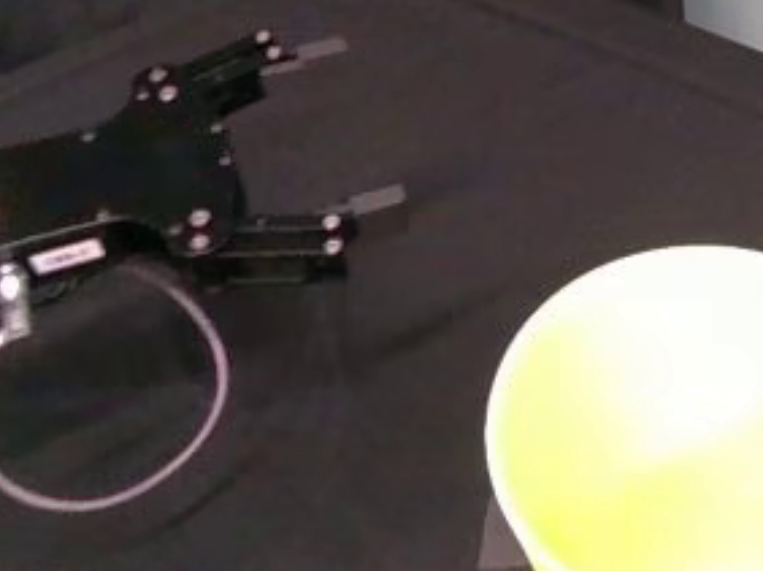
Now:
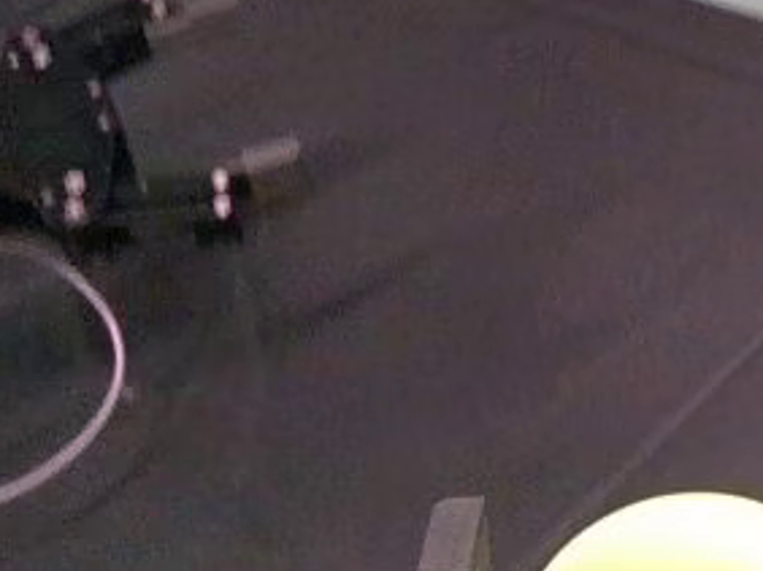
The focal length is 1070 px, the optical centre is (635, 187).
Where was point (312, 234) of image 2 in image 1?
[391, 262]
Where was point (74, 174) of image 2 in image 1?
[201, 212]
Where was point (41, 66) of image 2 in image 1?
[167, 101]
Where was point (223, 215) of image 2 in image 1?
[332, 254]
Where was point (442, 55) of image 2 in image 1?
[513, 93]
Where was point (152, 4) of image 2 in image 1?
[268, 47]
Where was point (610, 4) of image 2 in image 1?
[675, 52]
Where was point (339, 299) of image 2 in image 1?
[417, 328]
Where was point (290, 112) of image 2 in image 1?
[368, 140]
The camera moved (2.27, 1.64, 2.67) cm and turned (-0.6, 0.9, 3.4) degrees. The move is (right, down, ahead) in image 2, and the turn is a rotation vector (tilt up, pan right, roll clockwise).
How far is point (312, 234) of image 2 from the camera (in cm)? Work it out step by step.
Match in image 1: (391, 262)
Lens distortion: small
With the camera's turn undone = (391, 262) rotated by (0.6, -0.9, -3.4) degrees = (378, 266)
Parallax in x = 378 − 312 = 66 px
Pixels from centre = 378 − 635 = -257 px
Depth = (focal length × move right − pixels from centre × move ahead) ÷ parallax = (1070 × 2.27 − (-257) × 2.67) ÷ 66 = (2428.9 − (-686.19)) ÷ 66 = 3115.09 ÷ 66 = 47.2 cm
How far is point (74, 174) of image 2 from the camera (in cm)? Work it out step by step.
Match in image 1: (201, 212)
Lens distortion: small
With the camera's turn undone = (201, 212) rotated by (0.6, -0.9, -3.4) degrees = (183, 227)
Parallax in x = 183 − 74 = 109 px
Pixels from centre = 183 − 635 = -452 px
Depth = (focal length × move right − pixels from centre × move ahead) ÷ parallax = (1070 × 2.27 − (-452) × 2.67) ÷ 109 = (2428.9 − (-1206.84)) ÷ 109 = 3635.74 ÷ 109 = 33.4 cm
